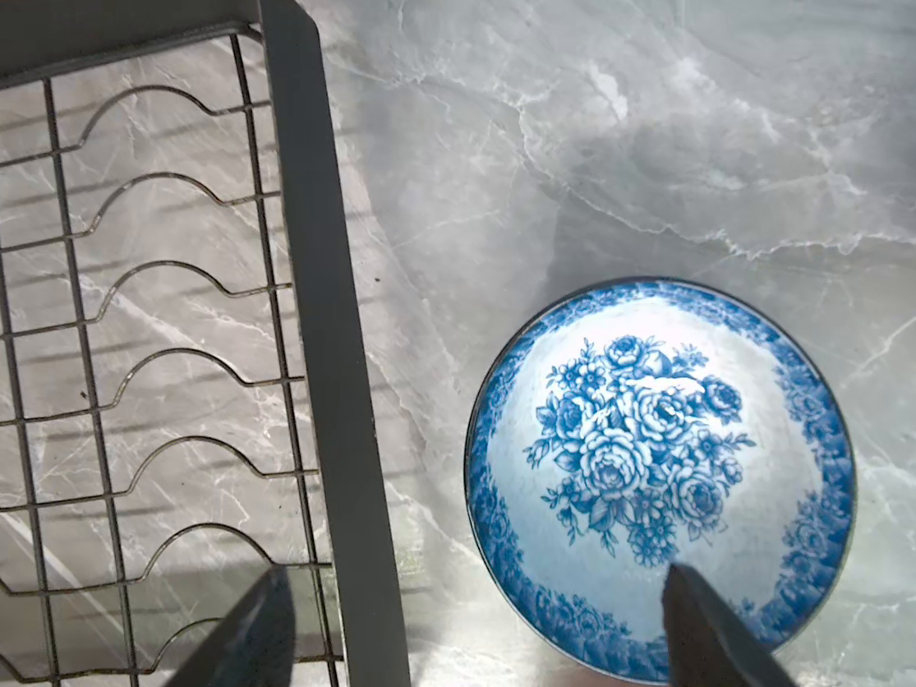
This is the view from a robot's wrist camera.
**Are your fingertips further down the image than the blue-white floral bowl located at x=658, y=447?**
Yes.

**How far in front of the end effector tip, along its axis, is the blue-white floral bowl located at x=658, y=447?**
The blue-white floral bowl located at x=658, y=447 is 10.6 centimeters ahead.

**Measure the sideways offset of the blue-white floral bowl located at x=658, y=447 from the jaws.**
7.4 centimeters to the right or so.

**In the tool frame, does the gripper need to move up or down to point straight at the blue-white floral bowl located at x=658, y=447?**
In the gripper's own frame, the vertical direction toward the blue-white floral bowl located at x=658, y=447 is down.

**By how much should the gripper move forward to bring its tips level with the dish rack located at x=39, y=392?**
15.1 centimeters along the approach axis.

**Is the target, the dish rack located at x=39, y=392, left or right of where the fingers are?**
left

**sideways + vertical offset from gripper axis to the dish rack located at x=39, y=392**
To line the gripper up with the dish rack located at x=39, y=392 in its own frame, it should move 20.4 centimeters to the left and 7.3 centimeters down.

